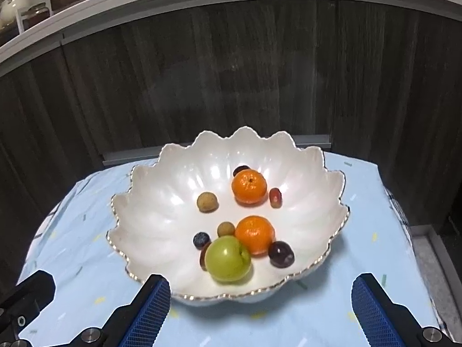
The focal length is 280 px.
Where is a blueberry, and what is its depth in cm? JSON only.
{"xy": [202, 237], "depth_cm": 33.2}
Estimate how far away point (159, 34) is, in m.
0.458
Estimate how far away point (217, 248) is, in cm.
28.1
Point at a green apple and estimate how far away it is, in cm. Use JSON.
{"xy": [227, 258], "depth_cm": 27.5}
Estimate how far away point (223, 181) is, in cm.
42.0
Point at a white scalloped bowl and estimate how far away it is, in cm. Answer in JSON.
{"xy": [159, 219], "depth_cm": 36.9}
